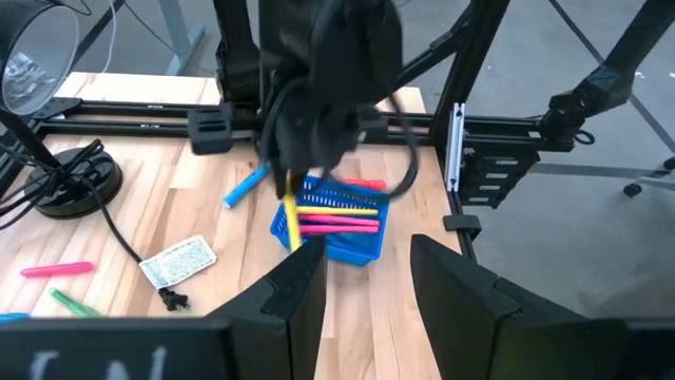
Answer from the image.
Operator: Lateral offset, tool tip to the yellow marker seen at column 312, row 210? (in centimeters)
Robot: For the fingers to line up with the yellow marker seen at column 312, row 210, the hand should shift 5.4 cm to the left.
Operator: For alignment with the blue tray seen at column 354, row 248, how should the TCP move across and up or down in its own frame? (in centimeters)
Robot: In gripper coordinates, pointing the fingers straight at the blue tray seen at column 354, row 248 calls for a shift of 1.0 cm to the right and 19.7 cm down.
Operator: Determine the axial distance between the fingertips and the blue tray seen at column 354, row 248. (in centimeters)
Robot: Along the tool axis, the blue tray seen at column 354, row 248 sits beyond the tool tip by 35.5 cm.
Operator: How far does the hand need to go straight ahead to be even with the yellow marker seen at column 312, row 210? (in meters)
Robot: Looking down the gripper's axis, the fingertips are behind the yellow marker seen at column 312, row 210 by 0.390 m.
